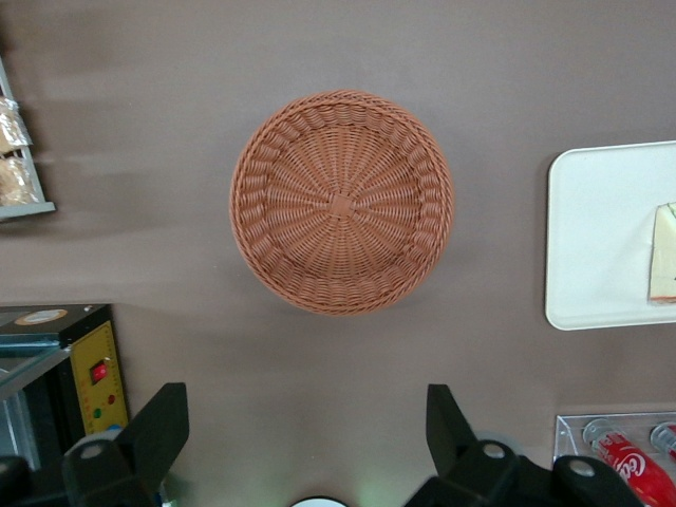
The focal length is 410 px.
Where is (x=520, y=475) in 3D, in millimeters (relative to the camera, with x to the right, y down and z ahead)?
(44, 53, 99)

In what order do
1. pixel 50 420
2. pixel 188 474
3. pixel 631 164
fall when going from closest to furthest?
pixel 50 420
pixel 631 164
pixel 188 474

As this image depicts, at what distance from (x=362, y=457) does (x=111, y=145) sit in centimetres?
62.3

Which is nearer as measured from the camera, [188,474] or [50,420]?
[50,420]

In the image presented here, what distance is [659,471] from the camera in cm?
60.0

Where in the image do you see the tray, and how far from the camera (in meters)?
(597, 243), 0.594 meters

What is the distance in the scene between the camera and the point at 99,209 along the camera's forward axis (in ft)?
1.973

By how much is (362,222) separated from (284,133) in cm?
16.1

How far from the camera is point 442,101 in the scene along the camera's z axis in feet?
1.827

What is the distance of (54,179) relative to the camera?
593mm

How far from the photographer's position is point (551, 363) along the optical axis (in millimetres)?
638

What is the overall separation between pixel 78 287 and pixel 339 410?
452 millimetres

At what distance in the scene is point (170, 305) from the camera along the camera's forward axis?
2.073 ft

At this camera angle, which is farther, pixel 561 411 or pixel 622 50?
pixel 561 411

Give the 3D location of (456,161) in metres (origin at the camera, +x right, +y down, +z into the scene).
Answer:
(0.163, -0.137, 0.574)

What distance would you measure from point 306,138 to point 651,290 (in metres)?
0.554

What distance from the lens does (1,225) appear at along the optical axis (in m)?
0.611

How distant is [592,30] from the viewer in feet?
1.751
